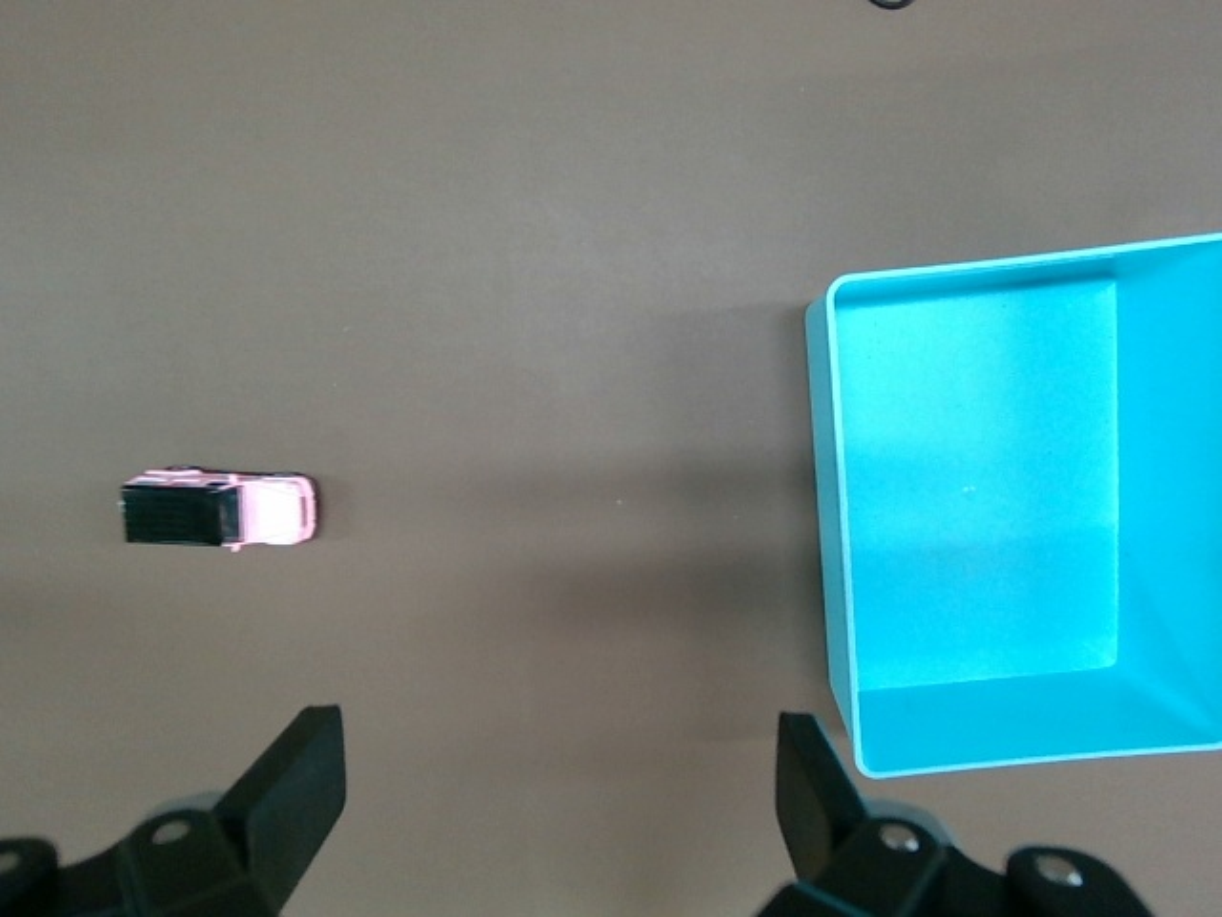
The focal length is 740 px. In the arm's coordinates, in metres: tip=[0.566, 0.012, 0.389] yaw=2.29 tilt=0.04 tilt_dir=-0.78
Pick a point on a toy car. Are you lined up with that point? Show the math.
Toy car: at (180, 505)
Where the gripper would land: (617, 479)
Offset right in the image ≈ -0.276 m
Offset up in the image ≈ -0.001 m
Image right, in the arm's axes = (cos(yaw), sin(yaw)) = (cos(2.29), sin(2.29)) = (-0.659, 0.752)
Image up, in the arm's axes = (-sin(yaw), cos(yaw)) = (-0.752, -0.659)
Move = offset right × image right + offset up × image up = -0.276 × (-0.659, 0.752) + (-0.001) × (-0.752, -0.659) = (0.183, -0.207) m
New position = tip + move = (0.566, 0.012) + (0.183, -0.207) = (0.749, -0.195) m
Distance to move = √(0.183² + (-0.207)²) = 0.276 m
Lined up (within 0.02 m)? 0.276 ≥ 0.02, so no
